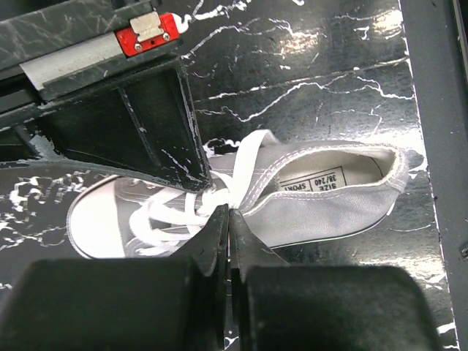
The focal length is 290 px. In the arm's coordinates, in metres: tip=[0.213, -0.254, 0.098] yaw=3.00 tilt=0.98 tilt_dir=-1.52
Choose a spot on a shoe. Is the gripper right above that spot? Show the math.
Shoe: at (304, 206)
Spot straight below the gripper: (249, 212)
Error right in the picture: about 0.036 m
Error up in the picture: about 0.004 m
Picture right, in the arm's axes = (cos(yaw), sin(yaw)) = (cos(3.00), sin(3.00)) = (-0.990, 0.141)
Picture up, in the arm's axes = (-sin(yaw), cos(yaw)) = (-0.141, -0.990)
Move = error right * picture right + error up * picture up = 0.036 * (-0.990, 0.141) + 0.004 * (-0.141, -0.990) = (-0.036, 0.001) m
Target = tip + move = (0.213, -0.254) + (-0.036, 0.001) = (0.177, -0.253) m
Distance to move = sqrt((-0.036)^2 + 0.001^2) = 0.036 m
Lined up (within 0.02 m)? 0.036 >= 0.02, so no
